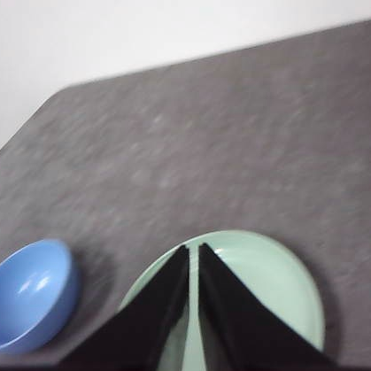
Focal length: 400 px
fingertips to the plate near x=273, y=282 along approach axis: 20.4 cm.
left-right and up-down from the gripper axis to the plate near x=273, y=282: Right by 7.5 cm, down by 17.0 cm.
